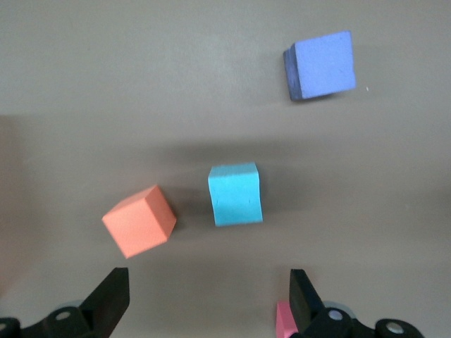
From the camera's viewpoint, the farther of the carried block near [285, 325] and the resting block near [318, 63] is the carried block.
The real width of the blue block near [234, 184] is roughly 6 cm.
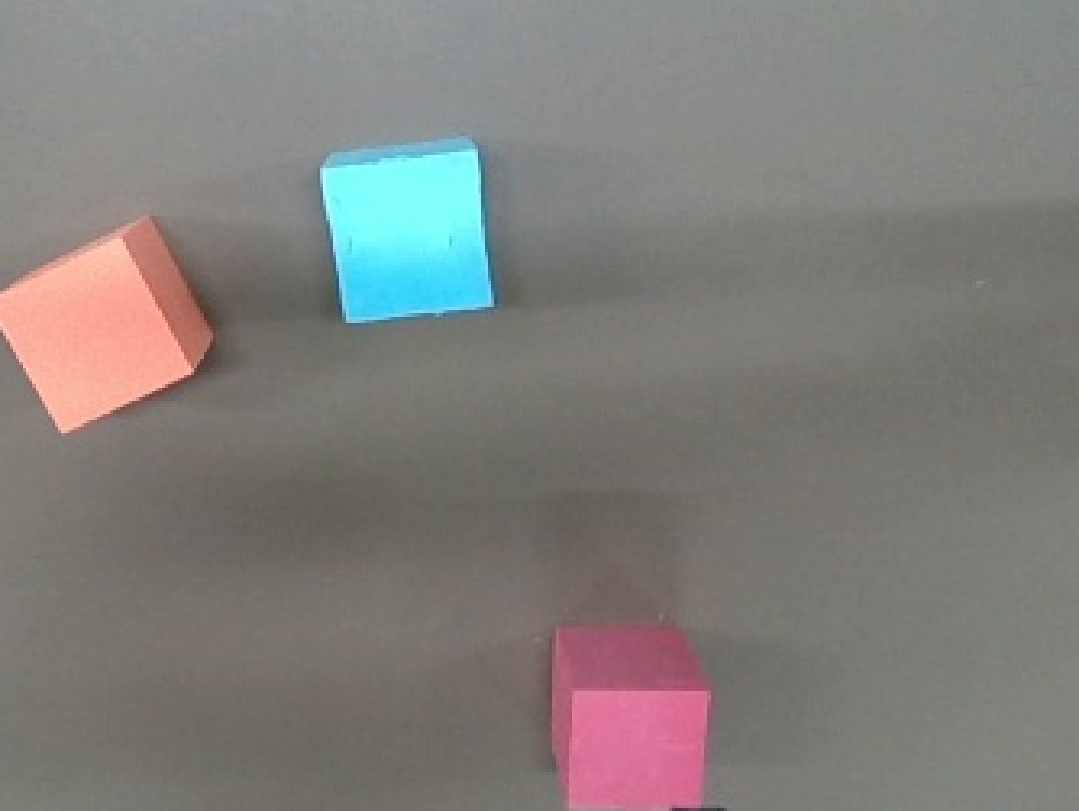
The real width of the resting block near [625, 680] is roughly 7 cm.
